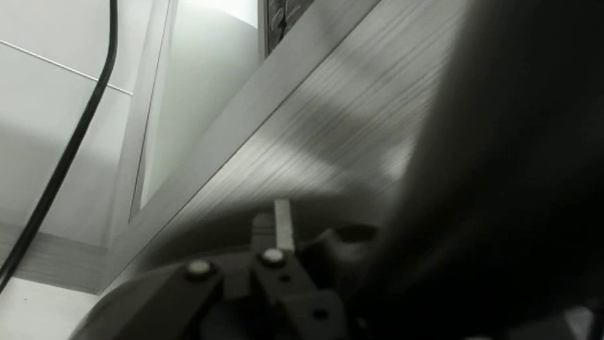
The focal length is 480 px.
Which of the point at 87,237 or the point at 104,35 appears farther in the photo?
the point at 104,35

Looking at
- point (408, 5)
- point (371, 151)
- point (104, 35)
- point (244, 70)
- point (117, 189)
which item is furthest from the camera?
point (244, 70)

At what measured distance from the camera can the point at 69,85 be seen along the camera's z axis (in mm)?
469

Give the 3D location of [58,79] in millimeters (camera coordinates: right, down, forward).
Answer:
(-242, -90, 465)

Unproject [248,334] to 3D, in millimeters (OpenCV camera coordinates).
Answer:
(-13, 40, 118)

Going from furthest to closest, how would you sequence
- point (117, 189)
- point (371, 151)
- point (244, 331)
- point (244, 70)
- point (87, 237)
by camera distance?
point (244, 70)
point (117, 189)
point (87, 237)
point (371, 151)
point (244, 331)

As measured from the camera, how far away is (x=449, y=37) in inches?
6.75

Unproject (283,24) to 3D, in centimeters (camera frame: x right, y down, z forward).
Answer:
(-1.5, -11.6, 38.7)

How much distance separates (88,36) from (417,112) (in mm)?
444

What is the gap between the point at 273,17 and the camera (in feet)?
1.348

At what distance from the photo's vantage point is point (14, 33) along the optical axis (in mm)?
460

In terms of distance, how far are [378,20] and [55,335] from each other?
1.297ft

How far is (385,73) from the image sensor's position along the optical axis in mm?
183

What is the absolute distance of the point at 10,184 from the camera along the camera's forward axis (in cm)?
37.8

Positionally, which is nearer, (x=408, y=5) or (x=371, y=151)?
(x=408, y=5)

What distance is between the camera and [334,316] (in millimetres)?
95

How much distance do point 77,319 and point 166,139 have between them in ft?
0.626

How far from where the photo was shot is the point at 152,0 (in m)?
0.627

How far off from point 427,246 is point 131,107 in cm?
47.0

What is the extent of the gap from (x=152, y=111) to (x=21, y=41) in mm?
142

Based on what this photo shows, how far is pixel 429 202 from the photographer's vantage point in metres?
0.088

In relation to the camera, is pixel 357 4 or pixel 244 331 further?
pixel 357 4
